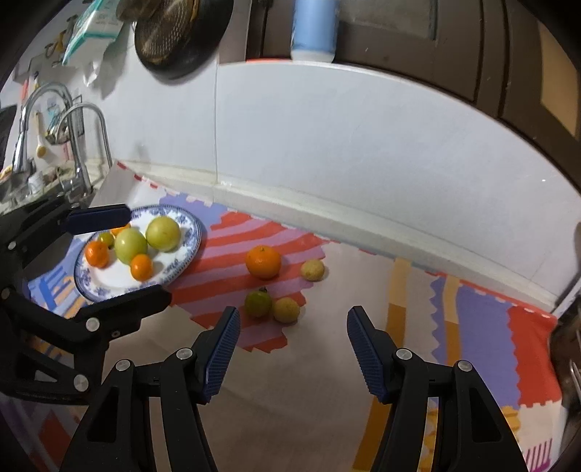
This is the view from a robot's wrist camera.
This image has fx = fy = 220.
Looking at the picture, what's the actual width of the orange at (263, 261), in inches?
Roughly 1.7 inches.
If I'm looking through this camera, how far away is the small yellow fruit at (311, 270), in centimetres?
The small yellow fruit at (311, 270) sits about 26.0 centimetres away.
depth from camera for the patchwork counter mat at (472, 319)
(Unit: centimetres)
Roughly 23.3 centimetres from the viewpoint.
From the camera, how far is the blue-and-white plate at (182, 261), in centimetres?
It's 25.8 centimetres away.
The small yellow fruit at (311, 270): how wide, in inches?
Close to 1.2 inches.
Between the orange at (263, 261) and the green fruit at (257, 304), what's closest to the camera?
The green fruit is nearer.
